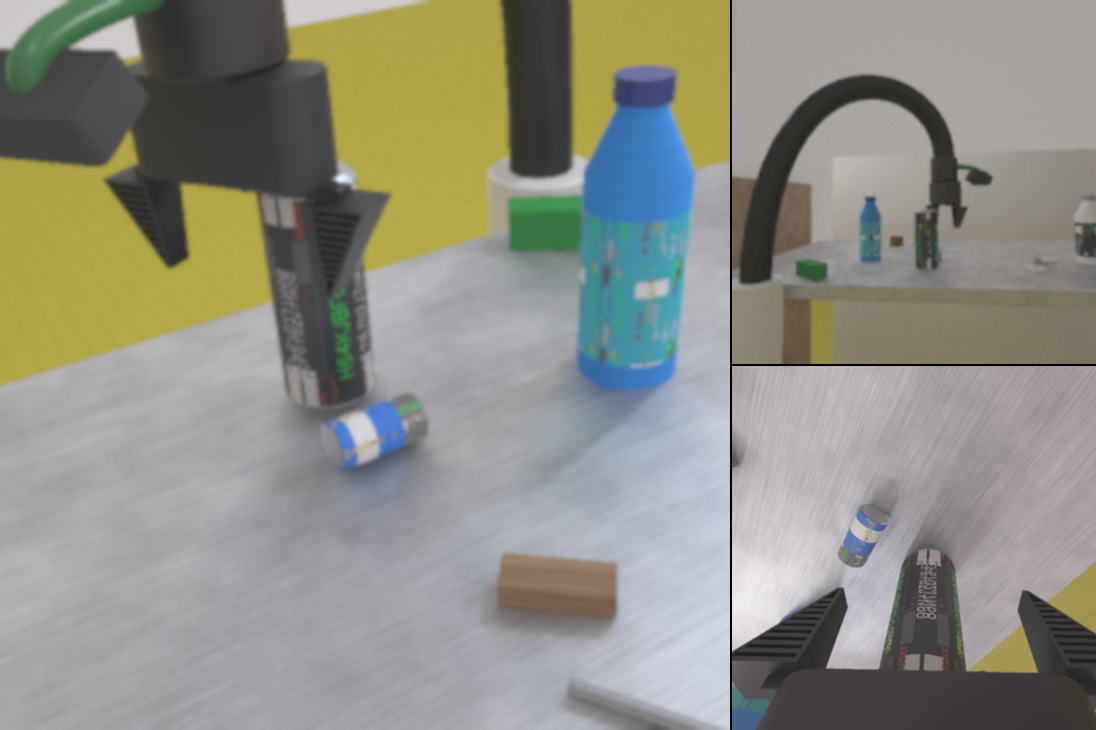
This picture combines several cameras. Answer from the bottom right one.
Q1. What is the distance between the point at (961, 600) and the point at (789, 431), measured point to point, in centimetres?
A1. 21.4 centimetres

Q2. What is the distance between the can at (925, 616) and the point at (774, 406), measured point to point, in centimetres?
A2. 18.1 centimetres

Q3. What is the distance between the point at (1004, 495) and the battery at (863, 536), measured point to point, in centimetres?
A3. 12.0 centimetres

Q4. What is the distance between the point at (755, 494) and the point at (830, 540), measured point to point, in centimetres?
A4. 7.0 centimetres

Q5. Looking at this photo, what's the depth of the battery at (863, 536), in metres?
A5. 0.197 metres

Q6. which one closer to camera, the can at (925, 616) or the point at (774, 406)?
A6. The can at (925, 616)

